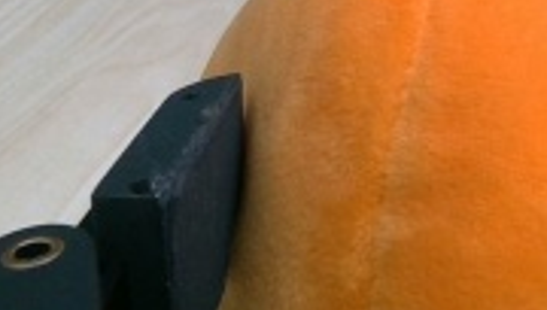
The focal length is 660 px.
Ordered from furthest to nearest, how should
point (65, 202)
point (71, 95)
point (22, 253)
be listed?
1. point (71, 95)
2. point (65, 202)
3. point (22, 253)

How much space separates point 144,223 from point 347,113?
2.8cm

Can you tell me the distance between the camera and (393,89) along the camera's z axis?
0.081m

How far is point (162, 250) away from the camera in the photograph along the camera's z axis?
0.070m

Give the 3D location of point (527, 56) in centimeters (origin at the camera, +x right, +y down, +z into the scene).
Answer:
(3.3, -1.3, 8.3)

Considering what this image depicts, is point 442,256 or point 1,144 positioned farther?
point 1,144

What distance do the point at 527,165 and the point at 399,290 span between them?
2.2cm

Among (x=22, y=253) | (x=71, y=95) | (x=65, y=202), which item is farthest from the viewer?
(x=71, y=95)

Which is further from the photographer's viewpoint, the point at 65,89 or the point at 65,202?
the point at 65,89

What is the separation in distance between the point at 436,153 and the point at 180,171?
0.097 feet

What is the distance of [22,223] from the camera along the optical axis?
0.198 m

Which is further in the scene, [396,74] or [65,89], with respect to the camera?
[65,89]

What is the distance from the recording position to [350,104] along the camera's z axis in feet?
0.272

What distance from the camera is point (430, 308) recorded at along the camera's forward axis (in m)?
0.074

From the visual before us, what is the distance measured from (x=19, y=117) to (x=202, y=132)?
0.159 meters

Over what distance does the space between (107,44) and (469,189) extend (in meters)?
0.193

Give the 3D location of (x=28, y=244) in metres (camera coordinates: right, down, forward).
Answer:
(-0.024, 0.009, 0.071)

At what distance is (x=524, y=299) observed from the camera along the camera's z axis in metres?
0.074

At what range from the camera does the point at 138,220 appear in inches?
2.73

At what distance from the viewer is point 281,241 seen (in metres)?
0.082

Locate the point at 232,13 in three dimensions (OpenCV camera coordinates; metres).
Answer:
(-0.015, -0.055, 0.258)

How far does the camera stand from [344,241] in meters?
0.078

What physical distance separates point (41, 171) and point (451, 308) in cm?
16.2
